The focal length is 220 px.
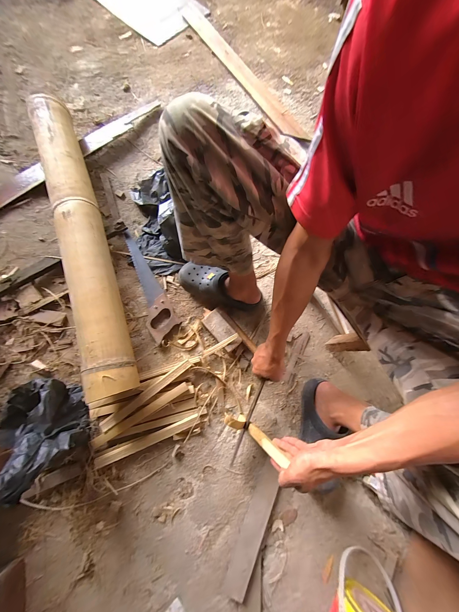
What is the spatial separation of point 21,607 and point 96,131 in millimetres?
1357

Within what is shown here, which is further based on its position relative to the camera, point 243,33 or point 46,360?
point 243,33

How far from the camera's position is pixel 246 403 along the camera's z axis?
64.0 centimetres

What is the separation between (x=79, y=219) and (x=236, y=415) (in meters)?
0.685

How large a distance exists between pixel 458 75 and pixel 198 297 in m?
0.640

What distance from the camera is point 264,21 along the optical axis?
1165 mm

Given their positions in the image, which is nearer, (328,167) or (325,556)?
(328,167)

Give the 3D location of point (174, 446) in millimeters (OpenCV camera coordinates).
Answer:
(-148, 377, 600)

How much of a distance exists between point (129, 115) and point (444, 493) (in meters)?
1.351

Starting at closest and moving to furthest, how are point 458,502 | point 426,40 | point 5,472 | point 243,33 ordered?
point 426,40, point 458,502, point 5,472, point 243,33

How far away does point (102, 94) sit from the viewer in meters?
0.911

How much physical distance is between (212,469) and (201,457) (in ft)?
0.133

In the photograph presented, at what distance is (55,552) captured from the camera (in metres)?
0.533

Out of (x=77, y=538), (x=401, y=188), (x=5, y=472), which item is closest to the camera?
(x=401, y=188)

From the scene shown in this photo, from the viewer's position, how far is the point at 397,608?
50.5cm

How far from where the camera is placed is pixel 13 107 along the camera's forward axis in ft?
2.788

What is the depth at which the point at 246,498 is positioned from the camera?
57.6cm

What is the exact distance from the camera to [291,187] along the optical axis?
30.7 cm

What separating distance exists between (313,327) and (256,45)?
140.1 centimetres

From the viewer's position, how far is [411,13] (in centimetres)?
12.7

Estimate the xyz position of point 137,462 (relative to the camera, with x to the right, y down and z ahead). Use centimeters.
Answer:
(-24.0, 40.9, 58.5)

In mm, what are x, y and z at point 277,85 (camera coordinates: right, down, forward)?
(222, -1020, 1033)

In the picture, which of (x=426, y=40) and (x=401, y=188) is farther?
(x=401, y=188)
